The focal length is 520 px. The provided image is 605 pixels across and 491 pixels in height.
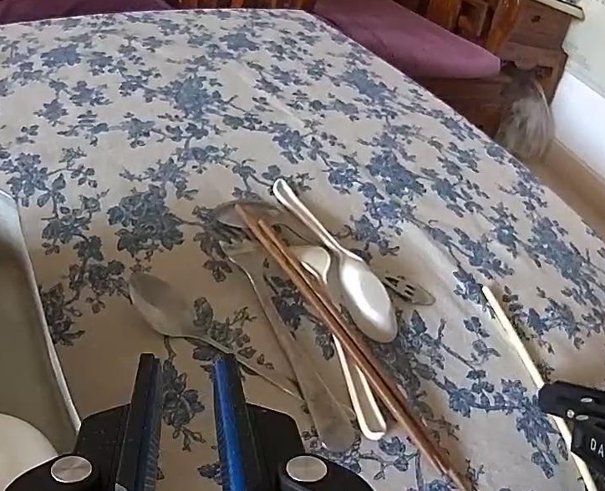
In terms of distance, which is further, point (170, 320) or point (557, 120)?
point (557, 120)

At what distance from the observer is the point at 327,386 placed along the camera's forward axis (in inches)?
10.87

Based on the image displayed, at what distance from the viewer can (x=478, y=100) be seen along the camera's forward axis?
1.254 m

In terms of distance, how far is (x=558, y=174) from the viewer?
182.8 cm

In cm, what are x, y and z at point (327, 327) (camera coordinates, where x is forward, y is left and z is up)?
(30.7, -1.6, -4.9)

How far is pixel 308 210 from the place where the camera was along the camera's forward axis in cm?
37.7

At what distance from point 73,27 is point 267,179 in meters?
0.393

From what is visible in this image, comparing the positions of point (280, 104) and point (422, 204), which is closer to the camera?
point (422, 204)

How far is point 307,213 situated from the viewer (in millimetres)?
375

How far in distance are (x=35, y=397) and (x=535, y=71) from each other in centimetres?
185.9

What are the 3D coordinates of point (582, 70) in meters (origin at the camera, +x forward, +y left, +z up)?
(1.627, -1.072, 0.622)

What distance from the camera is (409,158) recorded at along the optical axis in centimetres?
49.1

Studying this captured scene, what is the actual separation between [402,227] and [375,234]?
28 mm

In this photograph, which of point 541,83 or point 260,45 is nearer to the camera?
point 260,45

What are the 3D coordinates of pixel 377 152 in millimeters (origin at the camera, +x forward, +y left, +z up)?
(484, -73, 88)

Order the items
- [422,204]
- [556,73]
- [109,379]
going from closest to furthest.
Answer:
[109,379] < [422,204] < [556,73]

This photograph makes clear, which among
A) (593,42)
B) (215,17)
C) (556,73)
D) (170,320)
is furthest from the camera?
(556,73)

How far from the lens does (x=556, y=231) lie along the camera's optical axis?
1.527 ft

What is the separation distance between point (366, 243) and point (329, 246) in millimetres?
41

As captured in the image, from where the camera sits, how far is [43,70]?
0.478m

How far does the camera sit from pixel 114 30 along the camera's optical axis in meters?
0.597

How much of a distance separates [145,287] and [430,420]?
18.4cm

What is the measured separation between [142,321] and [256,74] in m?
0.374
